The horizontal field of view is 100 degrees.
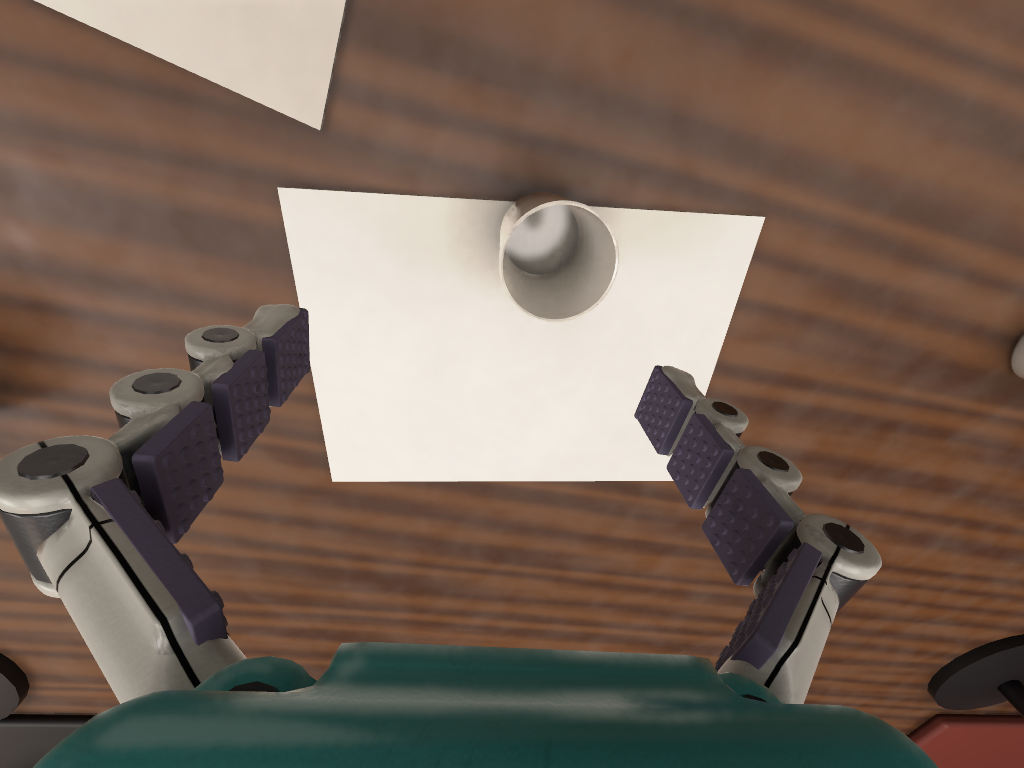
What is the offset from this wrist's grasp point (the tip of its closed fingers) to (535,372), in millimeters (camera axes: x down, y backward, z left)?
(-4, -237, -30)

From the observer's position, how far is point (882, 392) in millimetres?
432

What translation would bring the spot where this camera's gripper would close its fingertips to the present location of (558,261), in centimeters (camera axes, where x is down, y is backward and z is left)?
(-8.8, -18.0, -4.4)

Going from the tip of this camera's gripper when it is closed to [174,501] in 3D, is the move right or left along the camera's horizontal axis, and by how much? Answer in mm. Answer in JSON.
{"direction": "left", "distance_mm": 54}

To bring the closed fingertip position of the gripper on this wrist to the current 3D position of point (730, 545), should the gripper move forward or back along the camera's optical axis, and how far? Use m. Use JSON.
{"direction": "back", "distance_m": 0.044}

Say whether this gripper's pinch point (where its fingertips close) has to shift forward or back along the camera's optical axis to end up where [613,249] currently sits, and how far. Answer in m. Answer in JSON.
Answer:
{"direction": "forward", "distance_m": 0.101}

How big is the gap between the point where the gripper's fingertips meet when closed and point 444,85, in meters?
0.231

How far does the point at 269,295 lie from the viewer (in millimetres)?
339

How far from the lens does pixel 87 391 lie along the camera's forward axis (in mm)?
368

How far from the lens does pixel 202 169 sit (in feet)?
0.962

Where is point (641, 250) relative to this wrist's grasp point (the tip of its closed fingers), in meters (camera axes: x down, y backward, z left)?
(-0.099, -0.190, -0.110)

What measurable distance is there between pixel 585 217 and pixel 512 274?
60 millimetres

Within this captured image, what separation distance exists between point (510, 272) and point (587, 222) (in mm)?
60

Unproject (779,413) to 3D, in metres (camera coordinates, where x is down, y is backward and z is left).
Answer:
(0.030, -0.436, -0.270)

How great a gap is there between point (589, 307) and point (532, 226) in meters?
0.091

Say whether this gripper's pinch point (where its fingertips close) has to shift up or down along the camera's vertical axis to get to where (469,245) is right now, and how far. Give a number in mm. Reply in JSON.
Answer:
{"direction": "up", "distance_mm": 99}

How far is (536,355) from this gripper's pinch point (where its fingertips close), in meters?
0.232

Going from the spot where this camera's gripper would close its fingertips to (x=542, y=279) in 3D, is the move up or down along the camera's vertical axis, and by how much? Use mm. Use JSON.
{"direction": "up", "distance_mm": 73}

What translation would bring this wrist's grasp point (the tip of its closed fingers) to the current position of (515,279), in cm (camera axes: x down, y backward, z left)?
(-6.6, -14.8, -1.1)

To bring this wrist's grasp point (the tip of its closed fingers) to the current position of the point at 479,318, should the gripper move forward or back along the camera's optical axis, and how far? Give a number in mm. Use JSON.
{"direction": "forward", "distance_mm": 208}
